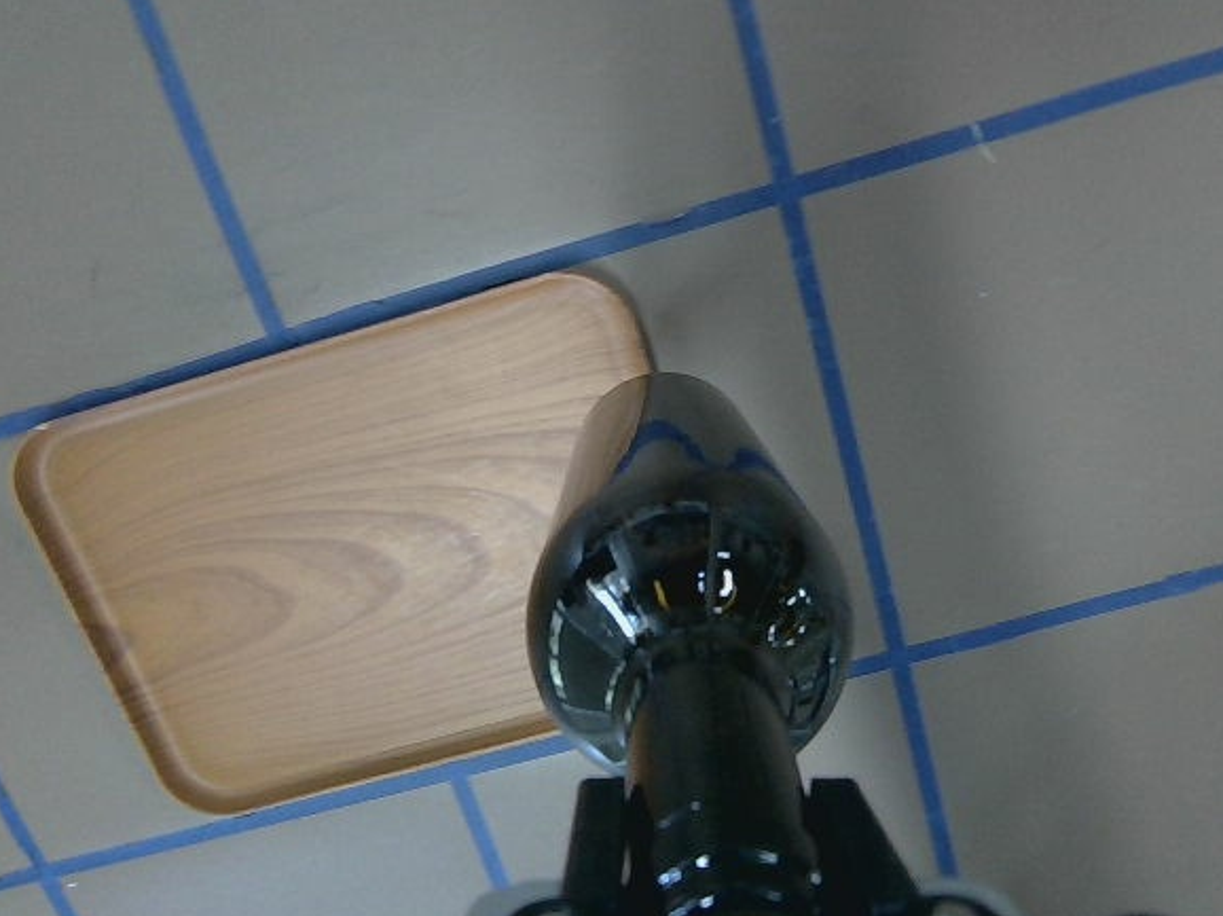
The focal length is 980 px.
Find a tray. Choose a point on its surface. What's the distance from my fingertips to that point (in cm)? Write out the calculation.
Where the fingertips would meet: at (718, 839), depth ≈ 16.0 cm
Tray: at (290, 542), depth ≈ 48.2 cm
Forward = object depth - fingertip depth = 48.2 - 16.0 = 32.2 cm
Right of the fingertips ≈ -18.7 cm
Down from the fingertips ≈ -2.9 cm
Distance = √(forward² + right² + down²) = √(32.2² + (-18.7)² + (-2.9)²) = 37.3 cm
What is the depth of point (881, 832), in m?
0.139
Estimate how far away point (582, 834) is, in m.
0.139
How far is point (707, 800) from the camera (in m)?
0.142
